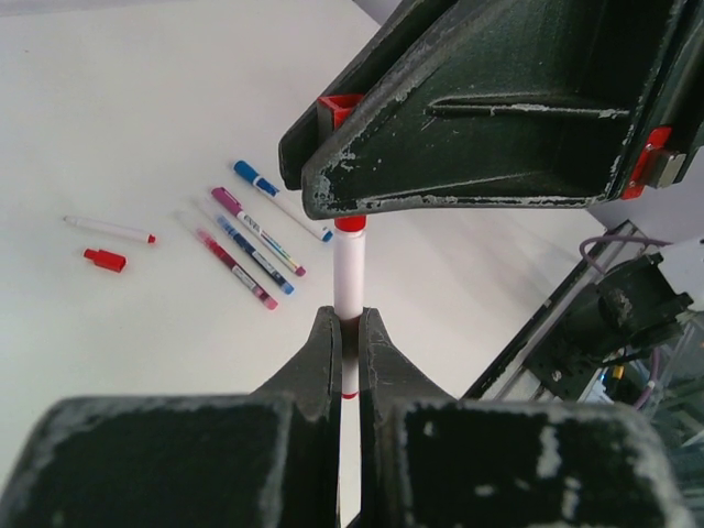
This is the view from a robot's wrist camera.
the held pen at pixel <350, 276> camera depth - 0.122 m
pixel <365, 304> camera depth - 0.471 m
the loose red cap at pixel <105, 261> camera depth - 0.393 m
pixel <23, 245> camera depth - 0.385 m
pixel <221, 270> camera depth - 0.437 m
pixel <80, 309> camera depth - 0.372 m
